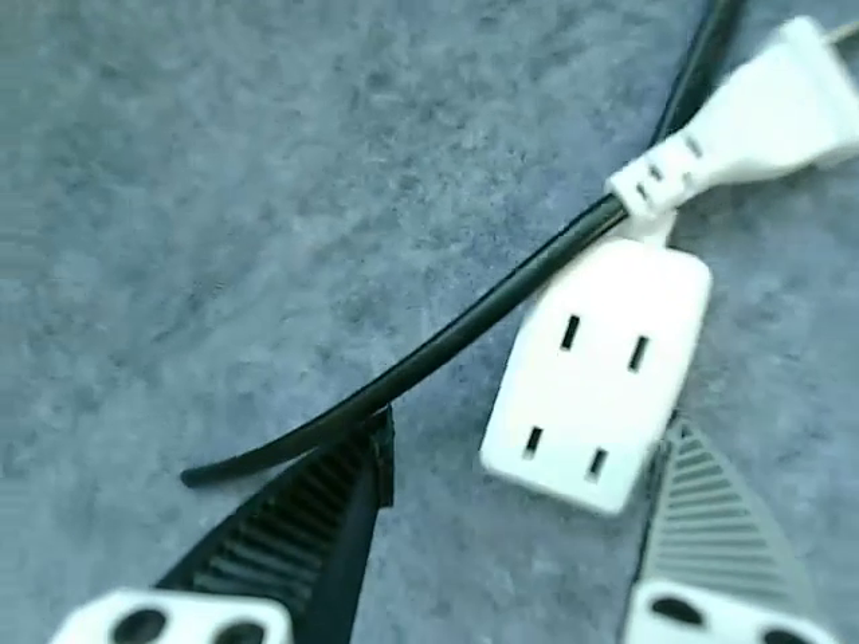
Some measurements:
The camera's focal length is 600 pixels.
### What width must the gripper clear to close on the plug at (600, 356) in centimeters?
2.9 cm.

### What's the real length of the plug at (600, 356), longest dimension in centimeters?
4.8 cm.

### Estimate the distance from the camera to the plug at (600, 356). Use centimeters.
10.6 cm.

